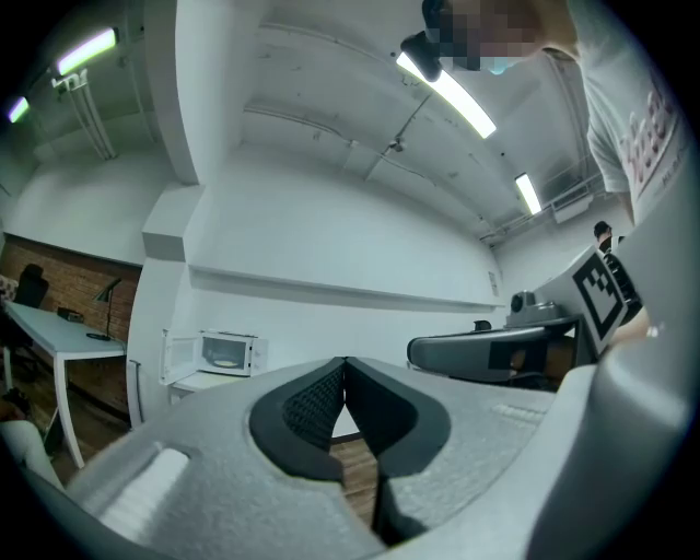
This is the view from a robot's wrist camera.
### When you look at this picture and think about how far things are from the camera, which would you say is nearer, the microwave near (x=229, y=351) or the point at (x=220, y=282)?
The microwave near (x=229, y=351).

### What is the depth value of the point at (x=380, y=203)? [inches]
82.5 inches.

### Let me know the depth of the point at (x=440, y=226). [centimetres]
262.1 centimetres.

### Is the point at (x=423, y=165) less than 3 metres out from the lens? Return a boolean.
True

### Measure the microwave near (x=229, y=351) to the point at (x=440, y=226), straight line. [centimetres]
327.6 centimetres.

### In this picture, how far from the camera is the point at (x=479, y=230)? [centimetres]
313.6 centimetres.

